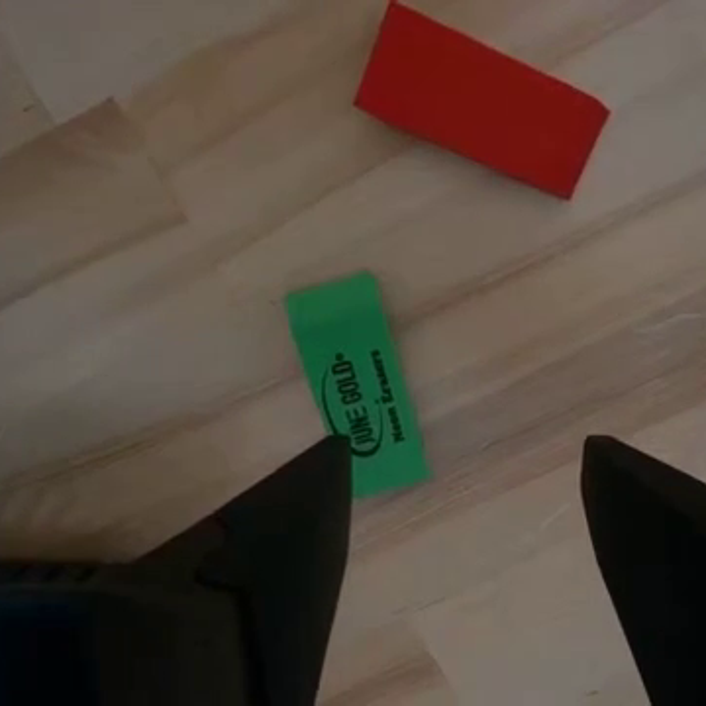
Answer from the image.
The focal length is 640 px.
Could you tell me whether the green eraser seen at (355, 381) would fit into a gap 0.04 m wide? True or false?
true
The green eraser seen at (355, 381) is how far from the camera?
14.0 cm
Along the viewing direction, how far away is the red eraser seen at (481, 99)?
12.4 cm
